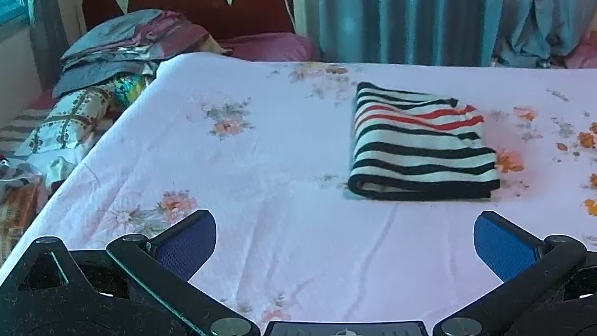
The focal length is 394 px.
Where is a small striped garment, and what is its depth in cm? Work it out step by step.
Location: (423, 147)
Endpoints: (351, 139), (495, 150)
Span in the image = sqrt((495 - 351)**2 + (150 - 139)**2) = 144 px
Physical span ~ 24.2 cm
Depth = focal length * physical span / span in the image = 394 * 24.2 / 144 = 66.2 cm
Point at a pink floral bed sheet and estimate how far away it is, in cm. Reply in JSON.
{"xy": [268, 177], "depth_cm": 60.5}
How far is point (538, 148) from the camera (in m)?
0.651
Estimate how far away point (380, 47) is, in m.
2.005
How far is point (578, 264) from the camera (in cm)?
7.9
